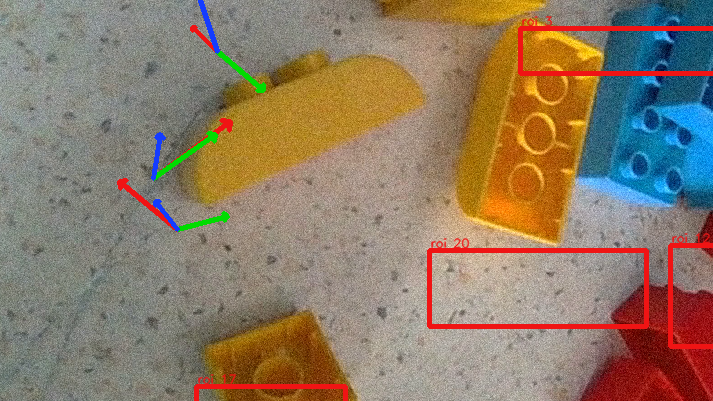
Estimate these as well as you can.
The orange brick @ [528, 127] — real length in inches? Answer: Around 2.5 in.
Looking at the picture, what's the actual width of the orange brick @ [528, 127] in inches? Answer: Around 1.4 in.
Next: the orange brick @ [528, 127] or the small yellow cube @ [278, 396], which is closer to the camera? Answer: The small yellow cube.
